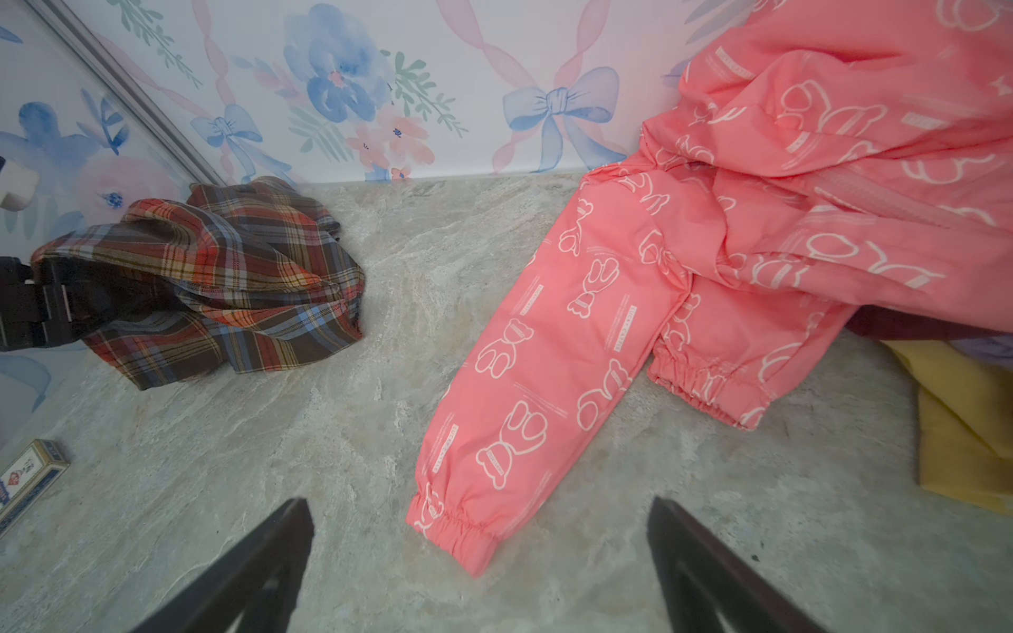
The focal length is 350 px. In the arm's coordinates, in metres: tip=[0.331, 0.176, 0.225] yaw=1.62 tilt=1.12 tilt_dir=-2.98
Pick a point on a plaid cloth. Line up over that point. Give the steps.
Plaid cloth: pixel (248, 256)
Spot straight below the gripper: (542, 569)
Gap right in the picture ≈ -0.274 m
Gap up in the picture ≈ 0.265 m
Picture right, in the arm's axes = (cos(yaw), sin(yaw)) = (cos(1.62), sin(1.62)) = (-0.049, 0.999)
Picture up, in the arm's axes = (-sin(yaw), cos(yaw)) = (-0.999, -0.049)
Move = gap right * picture right + gap up * picture up = -0.274 * (-0.049, 0.999) + 0.265 * (-0.999, -0.049) = (-0.251, -0.287) m
New position = tip + move = (0.331, 0.176) + (-0.251, -0.287) = (0.080, -0.111) m
Length of the move = sqrt((-0.251)^2 + (-0.287)^2) = 0.381 m
Already lined up (within 0.02 m)? 0.381 >= 0.02, so no
